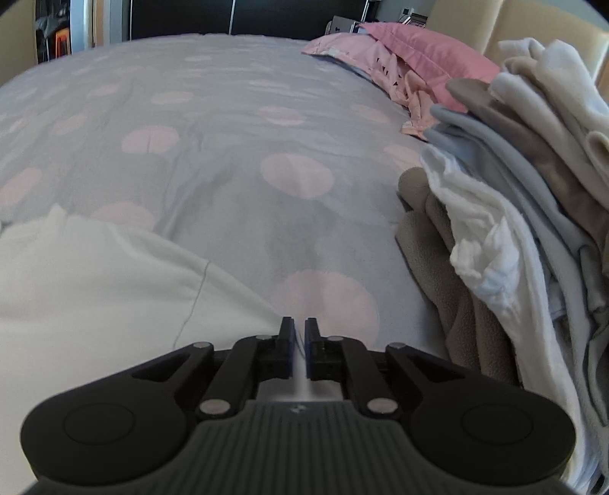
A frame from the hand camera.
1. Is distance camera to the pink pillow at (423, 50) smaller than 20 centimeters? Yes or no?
No.
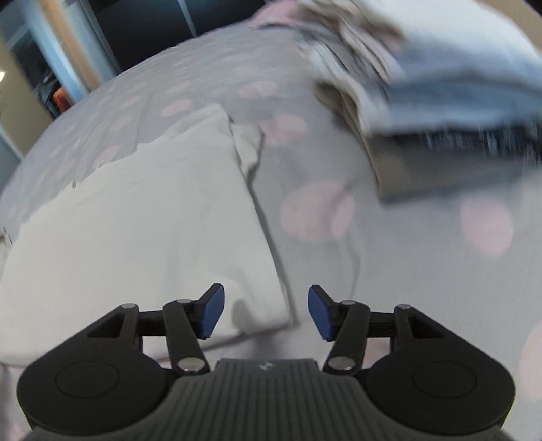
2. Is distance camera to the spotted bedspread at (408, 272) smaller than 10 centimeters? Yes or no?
No.
